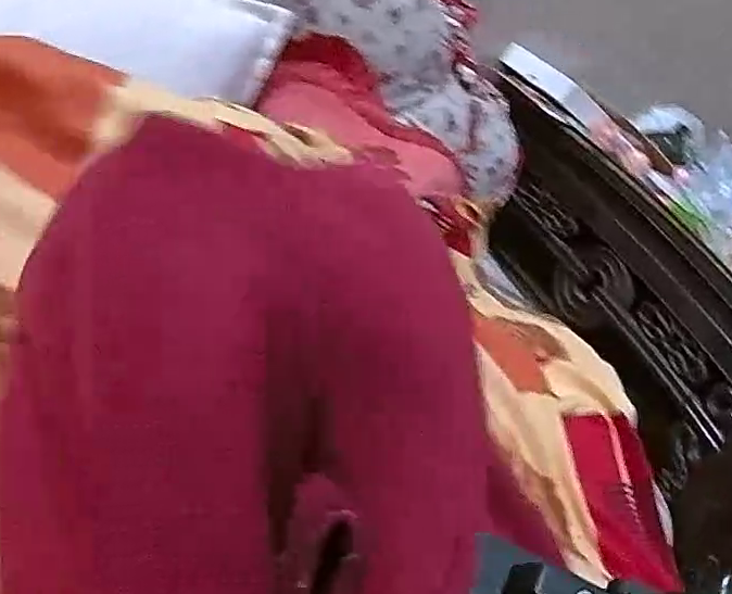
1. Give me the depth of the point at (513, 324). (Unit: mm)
Somewhere near 846 millimeters.
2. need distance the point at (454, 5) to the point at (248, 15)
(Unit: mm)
~514 millimeters
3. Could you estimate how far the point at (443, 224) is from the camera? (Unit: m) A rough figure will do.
It's about 0.87 meters away.
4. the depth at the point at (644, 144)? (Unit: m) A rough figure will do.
I'd estimate 1.39 meters.
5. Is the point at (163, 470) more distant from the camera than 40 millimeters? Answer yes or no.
yes
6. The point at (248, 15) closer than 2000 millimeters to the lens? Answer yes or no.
yes
